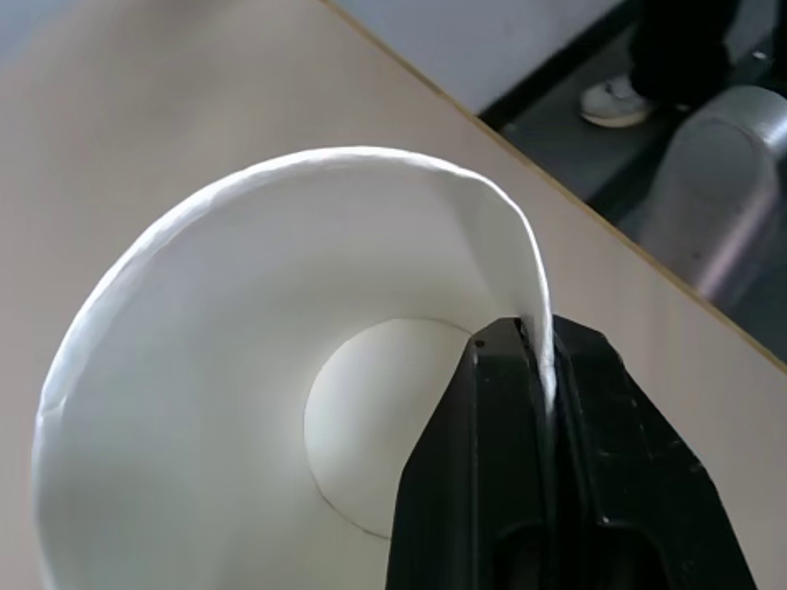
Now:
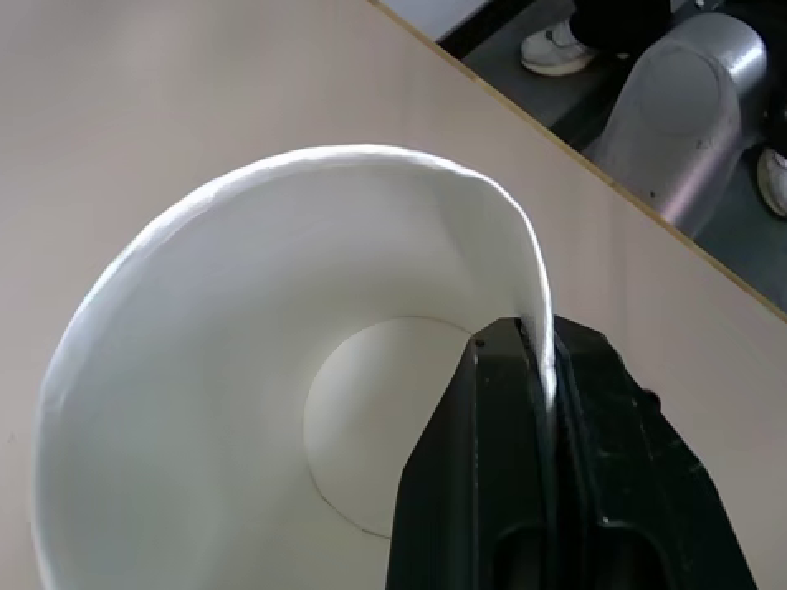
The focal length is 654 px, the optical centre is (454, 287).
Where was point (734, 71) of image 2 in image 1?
[770, 141]
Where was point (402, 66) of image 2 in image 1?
[457, 143]
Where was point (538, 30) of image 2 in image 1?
[597, 84]
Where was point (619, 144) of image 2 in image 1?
[662, 206]
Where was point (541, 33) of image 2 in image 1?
[600, 87]
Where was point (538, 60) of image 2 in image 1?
[597, 112]
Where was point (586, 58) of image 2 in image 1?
[645, 110]
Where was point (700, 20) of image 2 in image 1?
[737, 92]
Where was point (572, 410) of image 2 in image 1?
on the gripper
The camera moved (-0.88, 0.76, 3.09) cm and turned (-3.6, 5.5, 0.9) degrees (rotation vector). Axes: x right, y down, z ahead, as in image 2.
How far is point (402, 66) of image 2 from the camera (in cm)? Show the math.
Match in image 1: (457, 143)
Lens distortion: small
With the camera's turn undone = (457, 143) rotated by (3.6, -5.5, -0.9) degrees = (391, 99)
Parallax in y = 99 - 66 = 33 px
Pixels from centre = 99 - 287 = -188 px
Depth = (focal length × move down - pixels from centre × move ahead) / parallax = (654 × 0.76 - (-188) × 3.09) / 33 = (497.04 - (-580.92)) / 33 = 1077.96 / 33 = 32.7 cm
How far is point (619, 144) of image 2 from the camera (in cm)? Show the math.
Match in image 1: (662, 206)
Lens distortion: small
With the camera's turn undone = (662, 206) rotated by (3.6, -5.5, -0.9) degrees = (595, 164)
Parallax in x = 595 - 619 = -24 px
Pixels from centre = 595 - 454 = 141 px
Depth = (focal length × move right - pixels from centre × move ahead) / parallax = (654 × (-0.88) - 141 × 3.09) / (-24) = (-575.52 - 435.69) / (-24) = -1011.21 / (-24) = 42.1 cm
